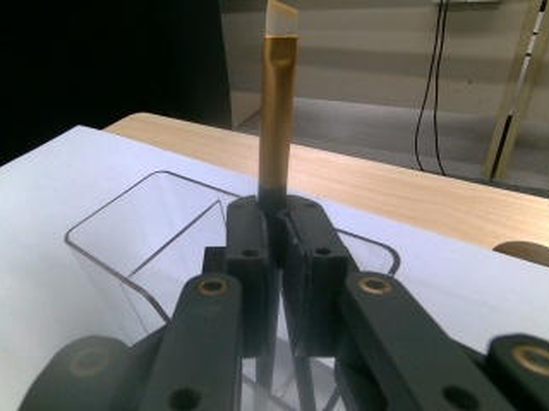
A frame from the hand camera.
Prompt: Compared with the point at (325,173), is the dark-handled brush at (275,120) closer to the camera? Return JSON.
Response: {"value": true}

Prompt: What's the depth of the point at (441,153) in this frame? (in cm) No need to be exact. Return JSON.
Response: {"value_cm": 154}

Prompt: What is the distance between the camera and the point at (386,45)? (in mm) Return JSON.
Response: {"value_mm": 1296}

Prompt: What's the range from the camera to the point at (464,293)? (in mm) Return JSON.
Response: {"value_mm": 235}

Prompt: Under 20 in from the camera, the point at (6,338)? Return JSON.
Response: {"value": true}

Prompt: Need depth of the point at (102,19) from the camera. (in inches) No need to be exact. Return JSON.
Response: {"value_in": 39}

